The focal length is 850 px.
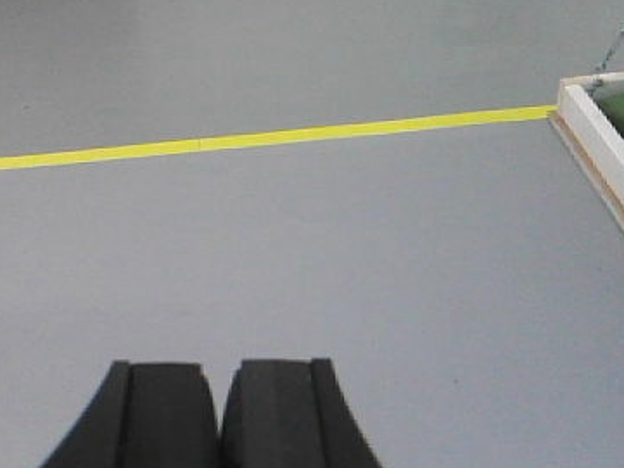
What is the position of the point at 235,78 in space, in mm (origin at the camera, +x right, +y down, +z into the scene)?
(-191, -392, 2141)

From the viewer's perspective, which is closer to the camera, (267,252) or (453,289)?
(453,289)

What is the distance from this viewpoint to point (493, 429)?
1.232m

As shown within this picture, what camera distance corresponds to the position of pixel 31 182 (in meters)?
1.810

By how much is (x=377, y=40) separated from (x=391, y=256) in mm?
896

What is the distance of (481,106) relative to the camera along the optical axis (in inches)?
76.74

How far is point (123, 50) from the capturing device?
91.14 inches

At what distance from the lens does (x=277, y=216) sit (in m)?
1.658

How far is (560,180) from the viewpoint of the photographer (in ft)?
5.562

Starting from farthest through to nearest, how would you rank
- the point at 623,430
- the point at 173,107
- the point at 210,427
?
1. the point at 173,107
2. the point at 623,430
3. the point at 210,427

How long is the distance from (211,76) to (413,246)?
0.844m

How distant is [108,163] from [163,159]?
0.124 m

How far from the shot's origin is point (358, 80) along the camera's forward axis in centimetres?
208.8

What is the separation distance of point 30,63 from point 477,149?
125.3 cm

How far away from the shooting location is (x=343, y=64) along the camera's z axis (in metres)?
2.155

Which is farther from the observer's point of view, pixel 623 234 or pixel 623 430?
pixel 623 234

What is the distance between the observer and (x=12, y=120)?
204.2 centimetres

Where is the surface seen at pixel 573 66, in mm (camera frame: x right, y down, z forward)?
(600, -391, 2067)

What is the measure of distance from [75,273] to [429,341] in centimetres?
64.7

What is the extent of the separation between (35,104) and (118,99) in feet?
0.710

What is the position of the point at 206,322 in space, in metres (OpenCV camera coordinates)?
(-0.176, 0.148, 1.430)

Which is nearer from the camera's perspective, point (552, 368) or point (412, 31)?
point (552, 368)

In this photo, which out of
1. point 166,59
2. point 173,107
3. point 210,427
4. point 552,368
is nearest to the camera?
point 210,427
